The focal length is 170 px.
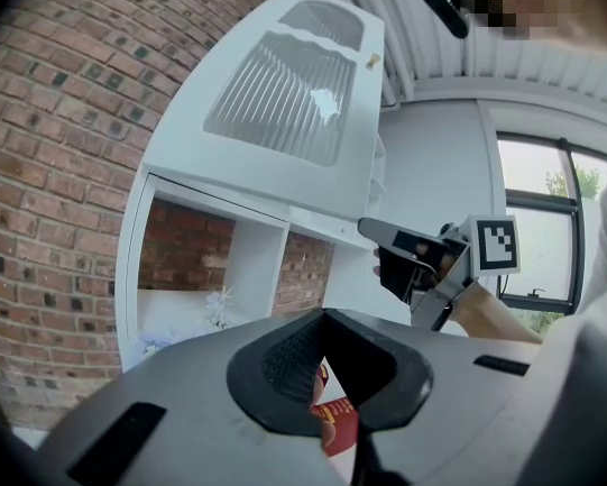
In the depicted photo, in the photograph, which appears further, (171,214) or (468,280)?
(171,214)

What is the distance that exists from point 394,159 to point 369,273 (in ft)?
3.028

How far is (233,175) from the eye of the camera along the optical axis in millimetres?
168

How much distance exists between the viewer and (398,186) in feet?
3.578

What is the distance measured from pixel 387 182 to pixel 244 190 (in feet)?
4.148

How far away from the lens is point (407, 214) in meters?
1.036

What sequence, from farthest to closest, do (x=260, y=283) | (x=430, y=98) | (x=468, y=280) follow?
(x=430, y=98), (x=260, y=283), (x=468, y=280)

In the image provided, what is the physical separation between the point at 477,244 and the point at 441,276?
0.054 meters

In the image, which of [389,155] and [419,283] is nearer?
[419,283]

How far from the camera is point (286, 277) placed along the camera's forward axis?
86.3cm

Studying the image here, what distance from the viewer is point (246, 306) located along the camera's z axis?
42.6 centimetres

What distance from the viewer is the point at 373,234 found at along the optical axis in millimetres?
196

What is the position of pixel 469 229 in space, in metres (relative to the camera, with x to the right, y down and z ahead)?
(0.172, -0.011, 0.129)

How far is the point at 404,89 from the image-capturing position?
2.740 ft

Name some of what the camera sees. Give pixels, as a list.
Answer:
- door (284, 88)

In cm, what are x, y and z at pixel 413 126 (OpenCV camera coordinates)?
(91.4, -97.8, 105.5)

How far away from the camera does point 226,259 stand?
59.7 centimetres

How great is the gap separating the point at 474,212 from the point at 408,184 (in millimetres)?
497
